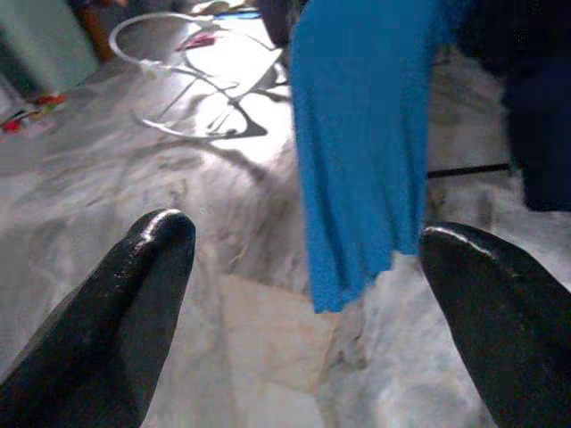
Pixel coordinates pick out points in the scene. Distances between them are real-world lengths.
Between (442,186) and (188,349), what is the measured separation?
77.3cm

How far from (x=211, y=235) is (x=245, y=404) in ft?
1.474

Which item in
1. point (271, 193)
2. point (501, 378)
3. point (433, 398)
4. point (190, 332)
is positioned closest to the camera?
point (501, 378)

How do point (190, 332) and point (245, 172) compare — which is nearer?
point (190, 332)

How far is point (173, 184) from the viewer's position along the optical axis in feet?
3.876

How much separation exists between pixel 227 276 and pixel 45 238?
0.626m

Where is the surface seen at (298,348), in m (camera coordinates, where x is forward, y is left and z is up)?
(0.770, -0.028, -0.287)

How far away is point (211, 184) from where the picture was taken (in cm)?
115.4

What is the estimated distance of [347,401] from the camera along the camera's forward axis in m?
0.687

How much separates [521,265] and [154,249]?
0.240 feet

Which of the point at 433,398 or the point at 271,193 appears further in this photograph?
the point at 271,193

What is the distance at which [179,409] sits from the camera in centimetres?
71.9

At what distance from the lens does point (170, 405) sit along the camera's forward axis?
726mm

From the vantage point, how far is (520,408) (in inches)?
2.57

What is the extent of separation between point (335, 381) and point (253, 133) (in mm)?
803

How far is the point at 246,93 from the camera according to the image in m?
1.145

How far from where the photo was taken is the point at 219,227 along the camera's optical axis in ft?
3.345

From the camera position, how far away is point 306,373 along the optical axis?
73.3 centimetres

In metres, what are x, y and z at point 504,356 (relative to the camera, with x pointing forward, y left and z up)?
(0.069, -0.042, -0.027)

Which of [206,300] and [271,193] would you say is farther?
[271,193]

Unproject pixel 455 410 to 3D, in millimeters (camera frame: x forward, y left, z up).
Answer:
(647, -309, -356)

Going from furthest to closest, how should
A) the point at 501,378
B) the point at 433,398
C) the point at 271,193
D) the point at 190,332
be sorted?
the point at 271,193, the point at 190,332, the point at 433,398, the point at 501,378

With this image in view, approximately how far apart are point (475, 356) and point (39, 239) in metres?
1.296
